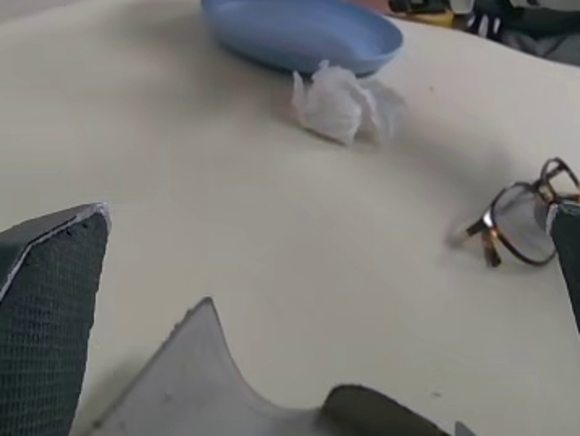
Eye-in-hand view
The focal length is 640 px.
Prompt: What's the camera's distance to the spot at pixel (285, 418)?
Response: 0.240 metres

Prompt: Let me know the depth of the spot at pixel (525, 224).
Response: 0.391 metres

Prompt: Hey, which is nearer the camera, the spot at pixel (441, 175) or the spot at pixel (167, 380)?
Response: the spot at pixel (167, 380)

Prompt: Kindly provide the distance between the spot at pixel (409, 274) and the spot at pixel (285, 418).
Response: 0.118 metres

Prompt: What's the depth of the spot at pixel (195, 140) in this frame?
Response: 0.409 metres

Prompt: Estimate the extra distance from the camera to the spot at pixel (409, 274) compared with the spot at pixel (23, 337).
Response: 0.259 metres

Prompt: Tell me the distance between the spot at pixel (195, 140) and the spot at pixel (441, 175).
Response: 0.163 metres

Prompt: Determine the distance from the spot at pixel (23, 337) to the spot at pixel (167, 380).
Response: 0.164 metres

